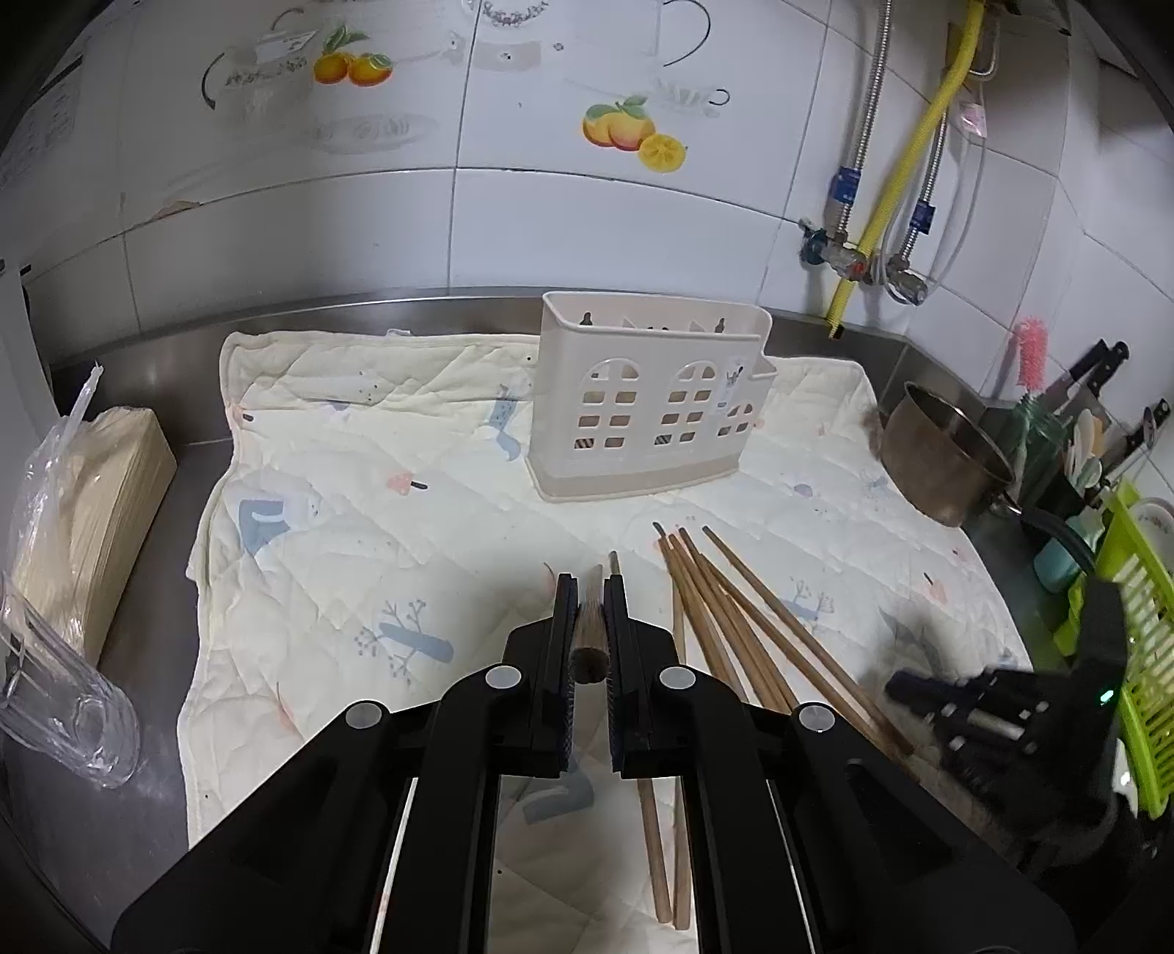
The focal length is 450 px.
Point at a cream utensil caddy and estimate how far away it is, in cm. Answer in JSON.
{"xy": [650, 397], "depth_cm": 30.2}
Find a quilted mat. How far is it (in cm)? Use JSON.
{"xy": [331, 470], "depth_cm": 31.5}
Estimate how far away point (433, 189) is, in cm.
29.8
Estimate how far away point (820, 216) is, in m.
0.403
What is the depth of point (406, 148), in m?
0.266
